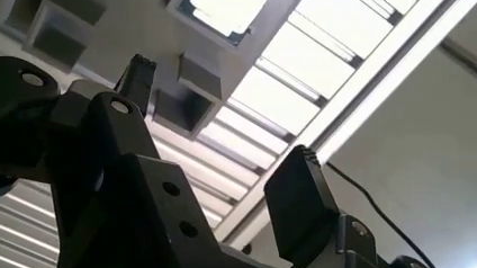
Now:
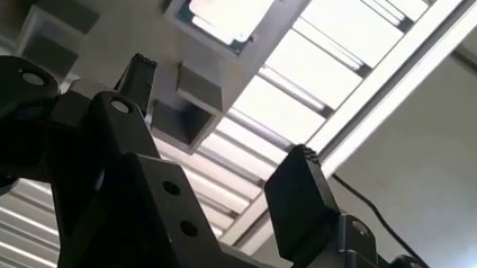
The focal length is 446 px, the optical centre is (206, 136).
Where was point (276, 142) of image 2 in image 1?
[273, 131]
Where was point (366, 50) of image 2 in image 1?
[358, 42]
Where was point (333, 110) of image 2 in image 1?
[327, 100]
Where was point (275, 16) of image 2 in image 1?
[271, 9]
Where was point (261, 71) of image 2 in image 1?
[258, 62]
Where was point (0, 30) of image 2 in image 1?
[12, 23]
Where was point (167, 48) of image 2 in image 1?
[169, 40]
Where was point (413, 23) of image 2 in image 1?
[402, 16]
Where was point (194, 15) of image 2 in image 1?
[194, 8]
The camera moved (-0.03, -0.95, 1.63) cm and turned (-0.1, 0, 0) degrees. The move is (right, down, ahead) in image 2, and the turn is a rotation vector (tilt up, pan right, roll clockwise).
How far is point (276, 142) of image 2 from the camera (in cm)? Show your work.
Match in image 1: (273, 131)
Lens distortion: small
Without the rotation = (273, 131) rotated by (0.1, 0, 0) degrees = (273, 130)
Parallax in y = 130 − 142 = -12 px
Pixels from centre = 130 − 136 = -6 px
Depth = (focal length × move down − pixels from centre × move ahead) ÷ parallax = (446 × (-0.95) − (-6) × 1.63) ÷ (-12) = (-423.7 − (-9.78)) ÷ (-12) = -413.92 ÷ (-12) = 34.5 cm
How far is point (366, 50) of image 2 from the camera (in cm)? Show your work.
Match in image 1: (358, 42)
Lens distortion: small
Without the rotation = (358, 42) rotated by (0.1, 0, 0) degrees = (358, 41)
Parallax in y = 41 − 50 = -9 px, too small to triangulate
Estimated depth ≈ 30.5 cm
